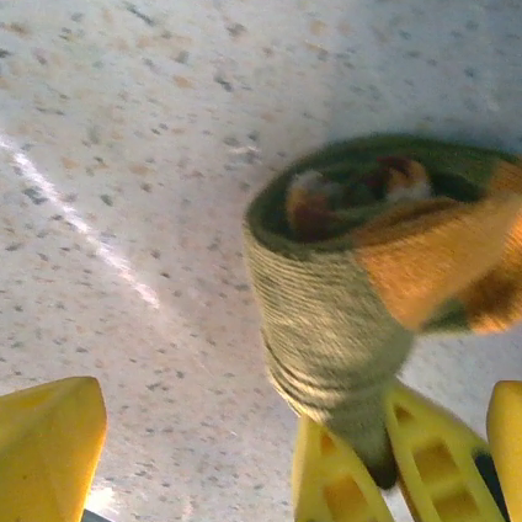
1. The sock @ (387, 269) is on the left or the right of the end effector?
Right, that's it.
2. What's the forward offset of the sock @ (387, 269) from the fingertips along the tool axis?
Close to 0.020 meters.
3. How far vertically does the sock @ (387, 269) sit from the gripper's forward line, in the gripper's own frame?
A correction of 0.019 meters up.
